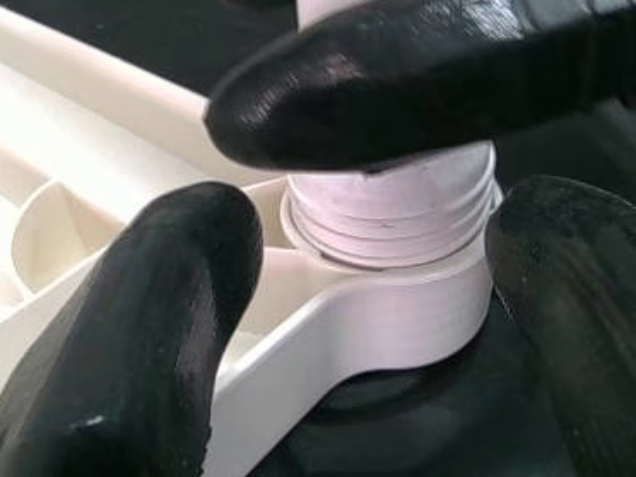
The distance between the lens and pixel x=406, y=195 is 14 cm.
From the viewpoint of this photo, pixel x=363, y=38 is 9 cm away.
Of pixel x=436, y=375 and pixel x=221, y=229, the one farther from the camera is pixel x=436, y=375.
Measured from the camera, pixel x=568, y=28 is 9 cm away.
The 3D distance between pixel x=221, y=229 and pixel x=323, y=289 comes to 7 cm.
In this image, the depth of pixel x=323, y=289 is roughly 16 cm.
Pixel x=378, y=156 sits 10 cm from the camera.
